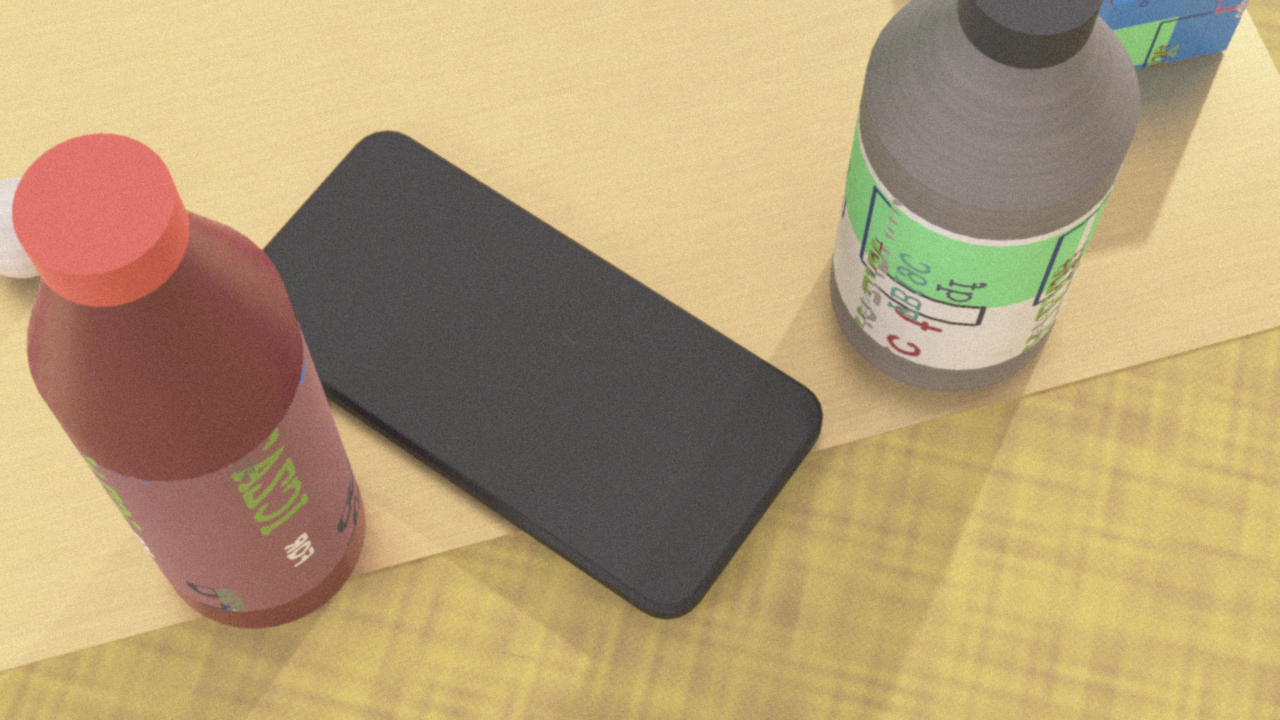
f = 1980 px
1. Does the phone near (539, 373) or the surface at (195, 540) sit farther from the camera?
the phone near (539, 373)
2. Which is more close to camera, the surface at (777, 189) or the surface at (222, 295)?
the surface at (222, 295)
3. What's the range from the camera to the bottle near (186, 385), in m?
0.395 m
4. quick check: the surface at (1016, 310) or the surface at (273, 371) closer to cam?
the surface at (273, 371)
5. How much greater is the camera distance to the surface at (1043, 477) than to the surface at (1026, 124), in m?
0.094 m
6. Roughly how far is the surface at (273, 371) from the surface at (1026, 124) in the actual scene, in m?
0.172 m
